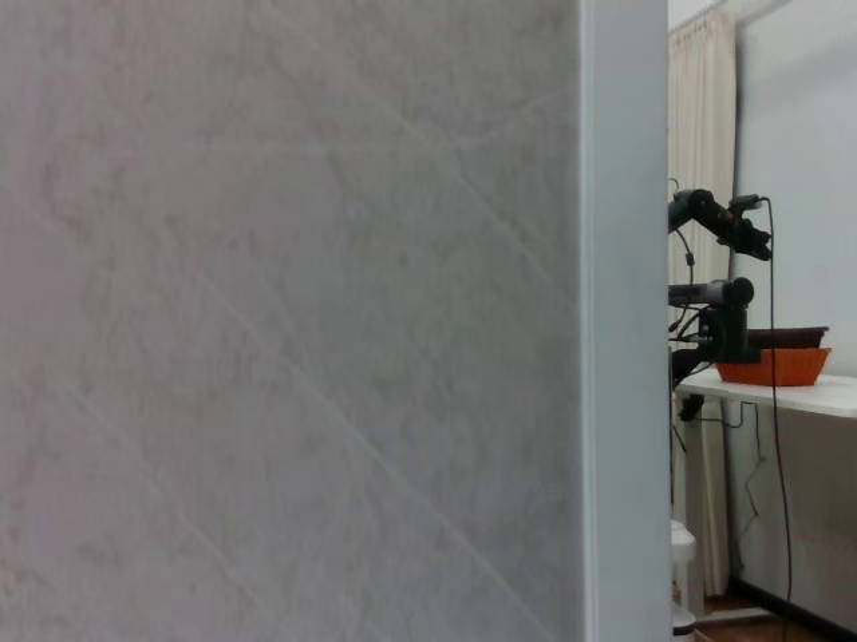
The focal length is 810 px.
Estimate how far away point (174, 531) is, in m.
0.454
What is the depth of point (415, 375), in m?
0.486
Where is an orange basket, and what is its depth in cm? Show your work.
Location: (789, 365)
Edge pixels: (717, 367), (822, 367)
Apparent size = 822 - 717 = 105 px
True size ≈ 25.7 cm
Distance = focal length · true size / apparent size = 810 · 25.7 / 105 = 198.3 cm
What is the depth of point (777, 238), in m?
2.557
